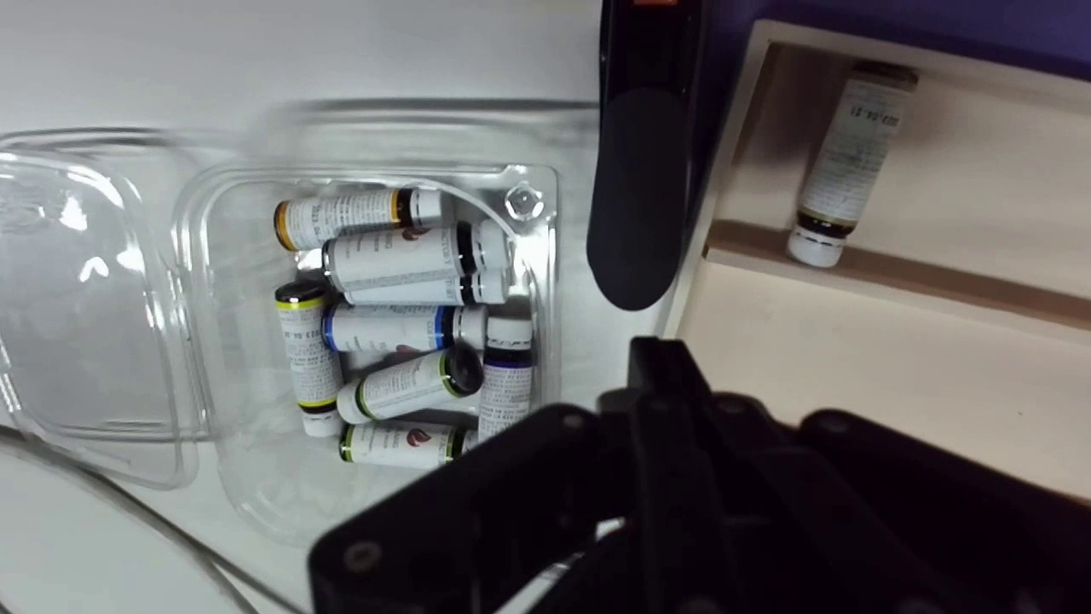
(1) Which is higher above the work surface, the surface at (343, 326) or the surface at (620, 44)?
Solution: The one that's higher is the surface at (620, 44).
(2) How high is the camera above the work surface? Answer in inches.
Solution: The camera is 11.1 inches above the work surface.
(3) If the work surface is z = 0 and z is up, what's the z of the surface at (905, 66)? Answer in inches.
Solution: The surface at (905, 66) is 0.8 inches above the work surface.
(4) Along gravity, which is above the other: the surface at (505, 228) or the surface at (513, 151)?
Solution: Of the surface at (505, 228) and the surface at (513, 151), the surface at (505, 228) is higher.
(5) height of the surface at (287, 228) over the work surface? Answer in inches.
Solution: Measured up from the work surface, the surface at (287, 228) is at 0.8 inches.
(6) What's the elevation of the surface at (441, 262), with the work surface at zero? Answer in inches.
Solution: The surface at (441, 262) is 1.5 inches above the work surface.
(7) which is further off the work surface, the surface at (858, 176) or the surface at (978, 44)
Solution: The one that's higher is the surface at (858, 176).
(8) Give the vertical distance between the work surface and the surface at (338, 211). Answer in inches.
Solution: Relative to the work surface, the height of the surface at (338, 211) is 0.7 inches.
